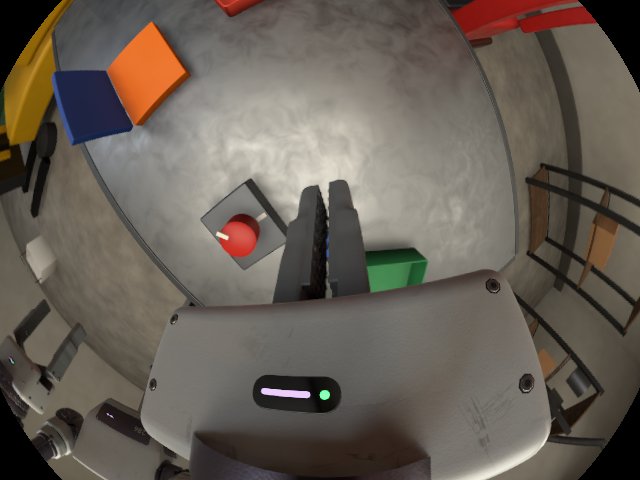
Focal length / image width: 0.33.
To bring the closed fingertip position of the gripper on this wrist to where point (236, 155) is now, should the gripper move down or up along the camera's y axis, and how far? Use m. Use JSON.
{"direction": "up", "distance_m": 0.130}

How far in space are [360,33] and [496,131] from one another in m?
0.448

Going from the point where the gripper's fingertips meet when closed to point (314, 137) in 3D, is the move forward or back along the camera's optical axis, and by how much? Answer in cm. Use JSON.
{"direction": "forward", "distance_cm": 24.1}

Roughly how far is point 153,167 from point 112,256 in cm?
175.2

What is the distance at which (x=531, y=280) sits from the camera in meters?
2.131

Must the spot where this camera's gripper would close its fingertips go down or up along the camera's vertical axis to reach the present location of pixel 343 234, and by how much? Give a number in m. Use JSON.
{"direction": "down", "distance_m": 0.036}

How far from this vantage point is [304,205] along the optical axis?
108 mm

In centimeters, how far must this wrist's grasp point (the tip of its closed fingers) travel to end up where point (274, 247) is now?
28.3

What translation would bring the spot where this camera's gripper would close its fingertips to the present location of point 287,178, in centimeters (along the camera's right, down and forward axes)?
(-7.1, -8.5, 26.9)

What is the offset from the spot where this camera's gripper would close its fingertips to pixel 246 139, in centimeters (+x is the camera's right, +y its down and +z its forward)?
(-14.9, -15.9, 22.6)

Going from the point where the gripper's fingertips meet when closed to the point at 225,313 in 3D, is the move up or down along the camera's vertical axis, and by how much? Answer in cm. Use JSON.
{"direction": "down", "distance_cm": 5.9}

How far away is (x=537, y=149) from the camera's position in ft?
4.165

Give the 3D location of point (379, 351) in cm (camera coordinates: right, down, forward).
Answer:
(1.2, 2.2, 3.7)

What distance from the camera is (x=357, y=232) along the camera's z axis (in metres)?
0.083

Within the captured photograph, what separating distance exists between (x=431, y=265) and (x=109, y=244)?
7.366ft

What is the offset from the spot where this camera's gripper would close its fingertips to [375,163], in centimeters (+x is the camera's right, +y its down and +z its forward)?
(11.1, -12.3, 27.5)

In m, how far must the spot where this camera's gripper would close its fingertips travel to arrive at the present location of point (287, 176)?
0.291

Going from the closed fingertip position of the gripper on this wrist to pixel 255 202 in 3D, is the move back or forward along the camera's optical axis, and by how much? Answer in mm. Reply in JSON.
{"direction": "forward", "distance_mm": 222}

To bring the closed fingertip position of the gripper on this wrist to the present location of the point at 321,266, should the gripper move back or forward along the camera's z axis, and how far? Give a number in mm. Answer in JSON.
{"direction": "back", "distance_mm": 49}

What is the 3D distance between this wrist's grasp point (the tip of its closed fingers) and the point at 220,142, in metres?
0.338
